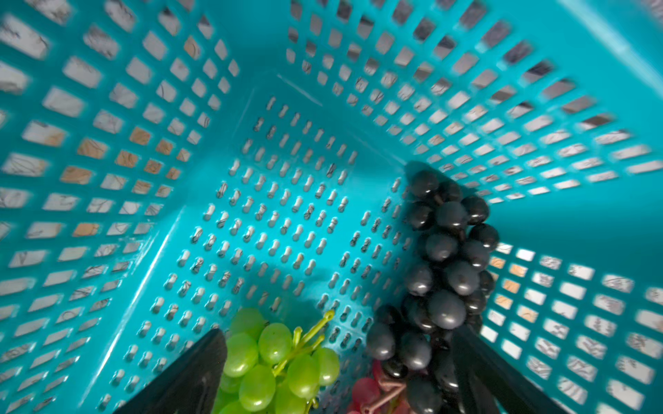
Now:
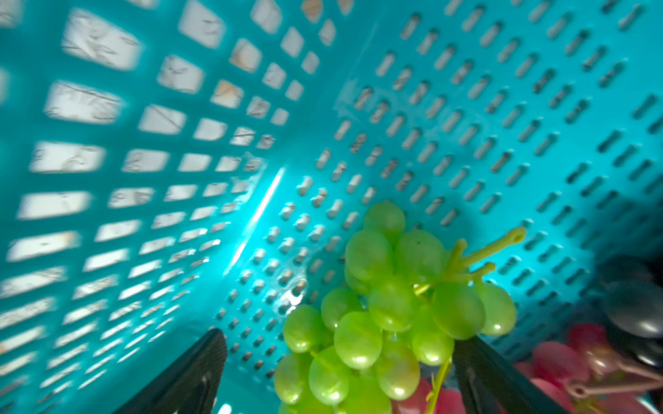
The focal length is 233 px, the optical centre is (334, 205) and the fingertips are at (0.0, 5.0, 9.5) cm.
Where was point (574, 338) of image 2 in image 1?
[373, 371]
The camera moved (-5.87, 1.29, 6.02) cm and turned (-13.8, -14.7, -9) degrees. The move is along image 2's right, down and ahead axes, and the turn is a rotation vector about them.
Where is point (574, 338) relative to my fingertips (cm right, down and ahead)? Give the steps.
Match in image 1: (373, 371)
Lens distortion: small
Without the rotation = (373, 371) rotated by (13.8, 14.7, 9) degrees = (408, 313)
Shift in x = 408 - 574 = -166 px
Pixels from centre = 408 - 334 = 74 px
Depth = (focal length × move right - pixels from centre × move ahead) / shift = (233 × (-5.87) - 74 × 6.02) / (-166) = (-1367.71 - 445.48) / (-166) = -1813.19 / (-166) = 10.9 cm
Right of the camera ≈ 11.3 cm
Down from the camera ≈ 5.8 cm
Offset = (right, down, depth) - fingertips = (11.3, 5.8, 10.9) - (0.0, 5.0, 9.5) = (11.3, 0.8, 1.4) cm
Between the fingers? no
